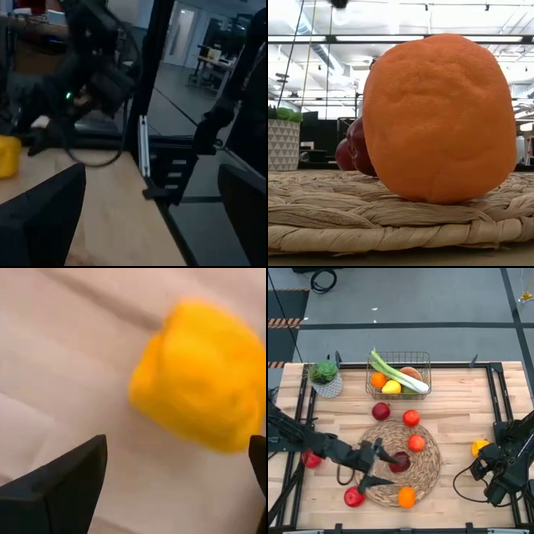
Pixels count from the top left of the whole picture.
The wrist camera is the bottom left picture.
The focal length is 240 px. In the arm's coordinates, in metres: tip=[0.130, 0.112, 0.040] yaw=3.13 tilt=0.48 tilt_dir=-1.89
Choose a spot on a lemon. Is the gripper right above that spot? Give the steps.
Lemon: at (204, 406)
Where the gripper would land: (161, 436)
Offset right in the picture ≈ 0.009 m
Offset up in the picture ≈ 0.016 m
Picture right, in the arm's axes = (cos(yaw), sin(yaw)) = (cos(3.13), sin(3.13)) = (-1.000, 0.012)
Picture up, in the arm's axes = (-sin(yaw), cos(yaw)) = (-0.012, -1.000)
Move = offset right × picture right + offset up × picture up = 0.009 × (-1.000, 0.012) + 0.016 × (-0.012, -1.000) = (-0.009, -0.016) m
New position = tip + move = (0.130, 0.112) + (-0.009, -0.016) = (0.121, 0.096) m
Length of the move = √((-0.009)² + (-0.016)²) = 0.018 m
Lined up (within 0.02 m)? 0.018 < 0.02, so yes
